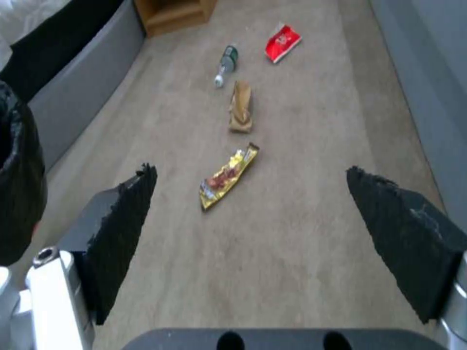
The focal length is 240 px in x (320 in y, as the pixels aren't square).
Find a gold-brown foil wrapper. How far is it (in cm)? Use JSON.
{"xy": [214, 187], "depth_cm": 64.1}
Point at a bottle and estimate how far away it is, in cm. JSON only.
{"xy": [227, 64], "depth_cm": 93.2}
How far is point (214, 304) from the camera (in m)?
0.49
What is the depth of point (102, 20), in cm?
115.3
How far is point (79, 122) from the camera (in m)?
1.01
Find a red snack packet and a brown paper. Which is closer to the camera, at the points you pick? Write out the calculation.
Red snack packet: at (284, 39), depth ≈ 93.1 cm
Brown paper: at (241, 122), depth ≈ 73.5 cm
Compare the depths: 73.5 < 93.1
Closer: brown paper
